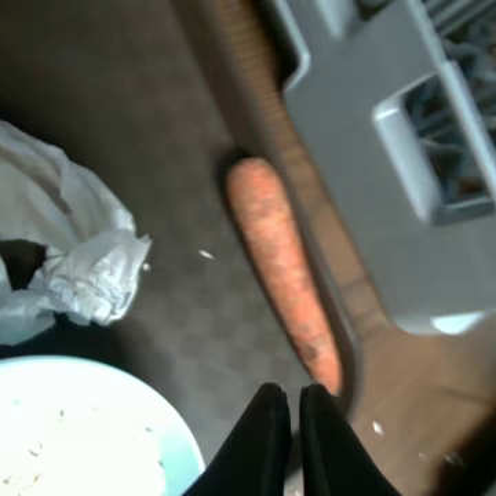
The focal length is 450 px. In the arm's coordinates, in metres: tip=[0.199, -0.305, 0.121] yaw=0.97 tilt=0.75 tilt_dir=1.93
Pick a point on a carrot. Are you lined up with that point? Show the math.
Carrot: pixel (254, 186)
Going straight down, the gripper lands at: (157, 354)
Offset right in the picture ≈ 0.035 m
Offset up in the picture ≈ 0.078 m
Picture right, in the arm's axes = (cos(yaw), sin(yaw)) = (cos(0.97), sin(0.97)) = (0.565, 0.825)
Picture up, in the arm's axes = (-sin(yaw), cos(yaw)) = (-0.825, 0.565)
Move = offset right × picture right + offset up × picture up = 0.035 × (0.565, 0.825) + 0.078 × (-0.825, 0.565) = (-0.045, 0.073) m
Goal = tip + move = (0.199, -0.305) + (-0.045, 0.073) = (0.154, -0.232) m
Length of the move = √((-0.045)² + 0.073²) = 0.086 m
Lined up (within 0.02 m)? 0.086 ≥ 0.02, so no
